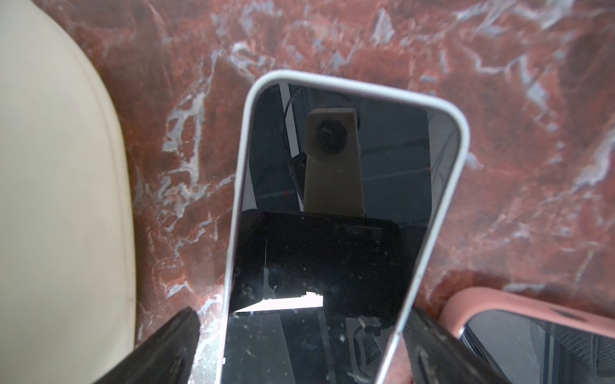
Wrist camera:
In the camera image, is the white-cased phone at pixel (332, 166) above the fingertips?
yes

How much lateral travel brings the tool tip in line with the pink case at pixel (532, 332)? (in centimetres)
right by 9.0 centimetres

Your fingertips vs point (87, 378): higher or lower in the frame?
higher

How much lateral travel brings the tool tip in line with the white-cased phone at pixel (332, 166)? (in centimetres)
right by 1.2 centimetres

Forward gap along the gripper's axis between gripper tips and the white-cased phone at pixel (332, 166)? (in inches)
~0.7 inches

